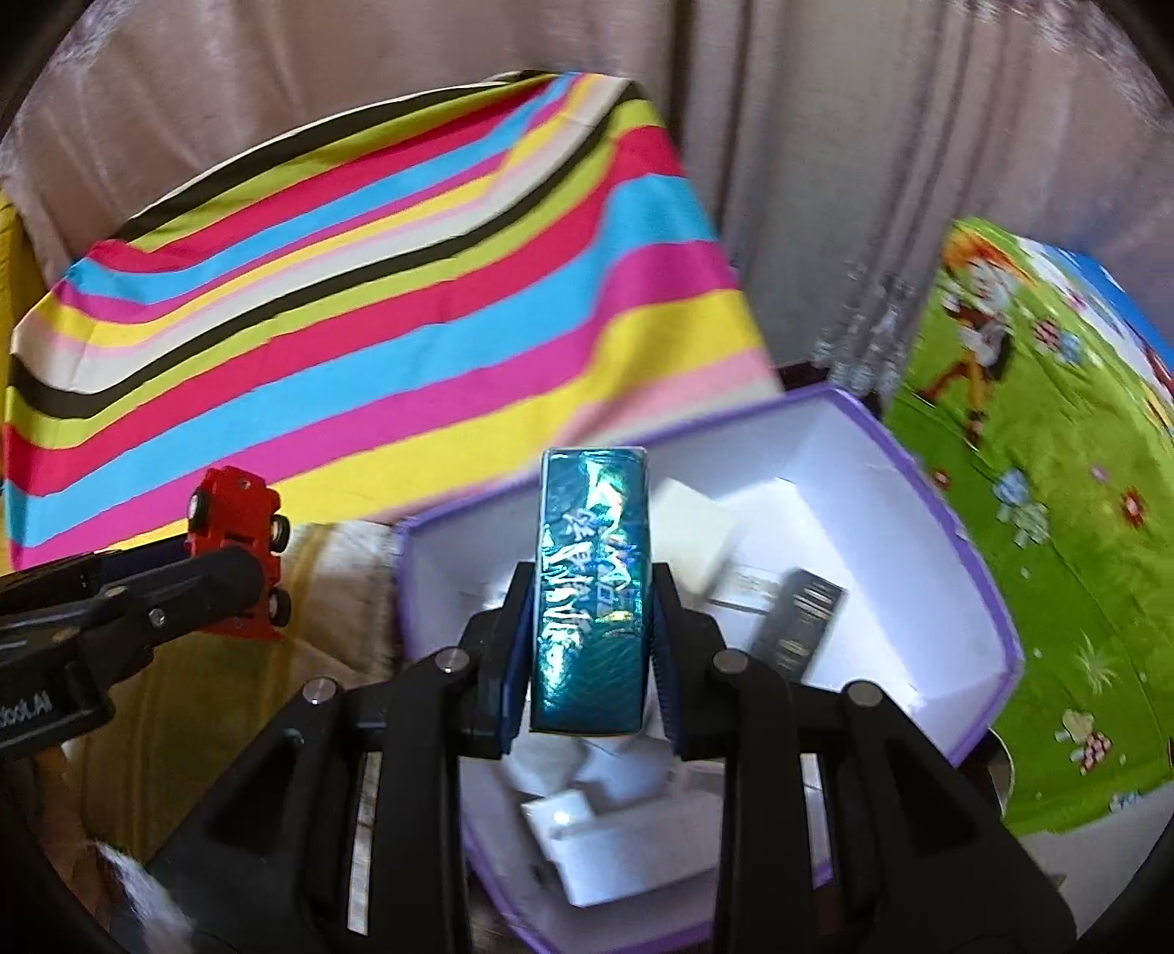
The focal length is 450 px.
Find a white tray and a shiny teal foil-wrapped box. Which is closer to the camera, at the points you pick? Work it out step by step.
White tray: at (837, 501), depth ≈ 31.5 cm
Shiny teal foil-wrapped box: at (593, 577), depth ≈ 9.6 cm
Comparison: 9.6 < 31.5
Closer to the camera: shiny teal foil-wrapped box
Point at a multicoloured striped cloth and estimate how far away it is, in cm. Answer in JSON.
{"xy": [405, 296], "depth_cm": 35.1}
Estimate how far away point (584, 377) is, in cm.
26.8
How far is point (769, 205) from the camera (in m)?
0.651
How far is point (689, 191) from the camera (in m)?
0.302
